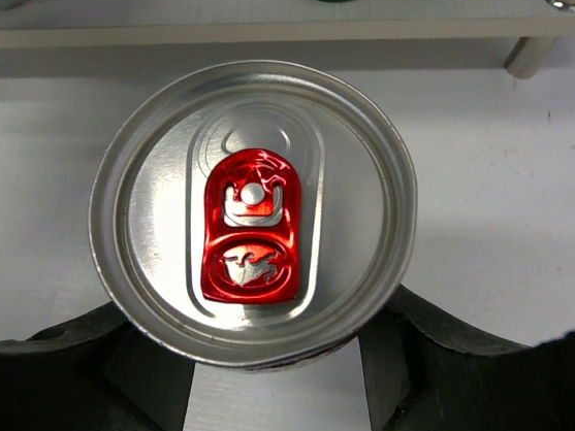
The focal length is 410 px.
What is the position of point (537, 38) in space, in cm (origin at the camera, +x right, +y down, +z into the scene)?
(18.0, -12.8, 28.5)

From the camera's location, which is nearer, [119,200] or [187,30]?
[119,200]

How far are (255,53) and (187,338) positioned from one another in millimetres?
306

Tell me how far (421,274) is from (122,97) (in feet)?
0.864

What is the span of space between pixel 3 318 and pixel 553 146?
0.394m

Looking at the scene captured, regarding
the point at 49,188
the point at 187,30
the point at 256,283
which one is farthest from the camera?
the point at 49,188

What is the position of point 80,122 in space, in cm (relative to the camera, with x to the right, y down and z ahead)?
(-16.2, -7.3, 31.5)

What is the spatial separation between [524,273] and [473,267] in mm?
33

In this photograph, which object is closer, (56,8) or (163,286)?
(163,286)

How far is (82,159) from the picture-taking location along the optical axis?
0.302 meters

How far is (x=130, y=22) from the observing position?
26.9 cm

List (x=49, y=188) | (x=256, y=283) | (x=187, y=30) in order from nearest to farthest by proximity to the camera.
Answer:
(x=256, y=283) < (x=187, y=30) < (x=49, y=188)

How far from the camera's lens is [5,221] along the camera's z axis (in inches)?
11.17

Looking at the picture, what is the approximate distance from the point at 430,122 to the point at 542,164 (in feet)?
0.276

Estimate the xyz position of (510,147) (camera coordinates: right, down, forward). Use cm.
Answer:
(16.4, -5.0, 29.2)

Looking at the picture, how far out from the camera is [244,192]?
82mm

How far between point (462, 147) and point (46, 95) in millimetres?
329

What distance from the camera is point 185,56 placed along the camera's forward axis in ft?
1.111

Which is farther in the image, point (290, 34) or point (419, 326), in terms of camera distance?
point (290, 34)

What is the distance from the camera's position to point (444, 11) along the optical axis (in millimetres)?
263

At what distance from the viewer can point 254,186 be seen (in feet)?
0.268

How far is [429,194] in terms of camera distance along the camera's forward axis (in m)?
0.279

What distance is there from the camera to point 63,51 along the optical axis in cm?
34.6
